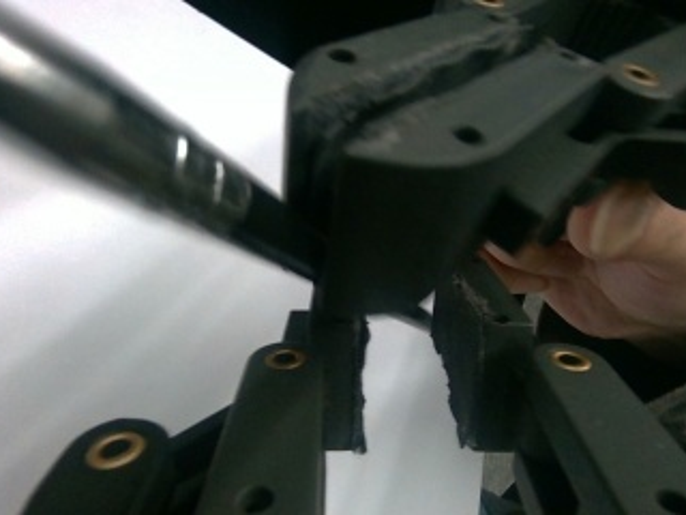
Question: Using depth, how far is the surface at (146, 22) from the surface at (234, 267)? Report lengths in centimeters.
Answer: about 27.7 cm

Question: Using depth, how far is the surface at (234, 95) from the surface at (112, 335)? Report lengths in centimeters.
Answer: about 24.7 cm

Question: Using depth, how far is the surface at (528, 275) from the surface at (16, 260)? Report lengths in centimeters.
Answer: about 20.5 cm

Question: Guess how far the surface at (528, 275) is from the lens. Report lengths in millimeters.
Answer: about 142 mm

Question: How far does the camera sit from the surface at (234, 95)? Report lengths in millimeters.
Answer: about 381 mm

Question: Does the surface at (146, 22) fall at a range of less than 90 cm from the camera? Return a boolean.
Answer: true

